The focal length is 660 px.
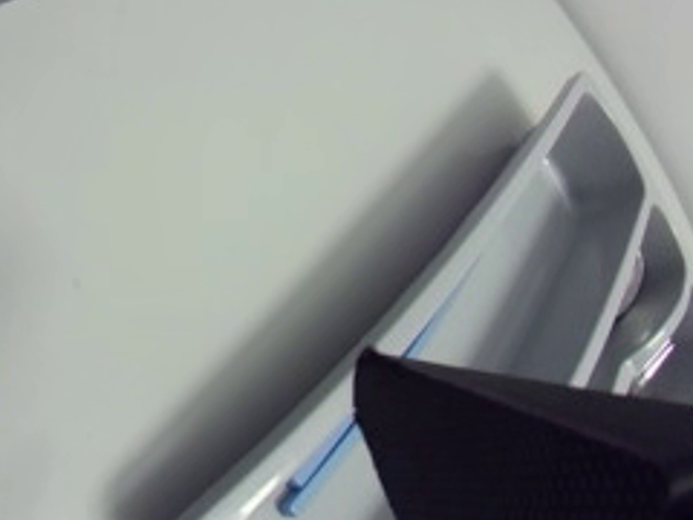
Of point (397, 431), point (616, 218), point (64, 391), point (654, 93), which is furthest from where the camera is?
point (654, 93)

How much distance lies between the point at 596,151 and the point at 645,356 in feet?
0.428

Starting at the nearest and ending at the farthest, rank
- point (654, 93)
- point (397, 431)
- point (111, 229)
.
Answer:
1. point (397, 431)
2. point (111, 229)
3. point (654, 93)

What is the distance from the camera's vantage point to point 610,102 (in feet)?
1.851

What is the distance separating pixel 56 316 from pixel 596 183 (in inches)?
13.52

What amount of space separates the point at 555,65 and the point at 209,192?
1.216 feet

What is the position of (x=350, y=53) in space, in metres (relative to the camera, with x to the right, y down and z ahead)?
(0.005, -0.106, 0.331)

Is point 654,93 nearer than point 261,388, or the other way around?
point 261,388

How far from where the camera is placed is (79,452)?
0.182 metres

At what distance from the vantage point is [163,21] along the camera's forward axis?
25.7cm

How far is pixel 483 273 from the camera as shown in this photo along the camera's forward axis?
33.8 cm

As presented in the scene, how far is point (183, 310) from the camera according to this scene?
0.220 m

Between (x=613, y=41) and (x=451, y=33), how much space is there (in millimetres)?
278

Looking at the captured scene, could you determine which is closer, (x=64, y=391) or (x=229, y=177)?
(x=64, y=391)

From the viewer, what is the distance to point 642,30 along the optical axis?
57.0cm

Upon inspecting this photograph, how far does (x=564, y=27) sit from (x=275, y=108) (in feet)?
1.285

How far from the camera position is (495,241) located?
0.355 m

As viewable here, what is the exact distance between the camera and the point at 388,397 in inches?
3.97

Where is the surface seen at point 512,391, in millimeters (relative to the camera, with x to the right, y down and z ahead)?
(21, 16, 79)

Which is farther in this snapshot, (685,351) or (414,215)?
(685,351)

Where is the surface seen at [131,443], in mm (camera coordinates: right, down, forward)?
(-65, 59, 193)

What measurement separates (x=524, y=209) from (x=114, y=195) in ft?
0.834

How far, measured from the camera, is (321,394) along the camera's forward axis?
0.667ft
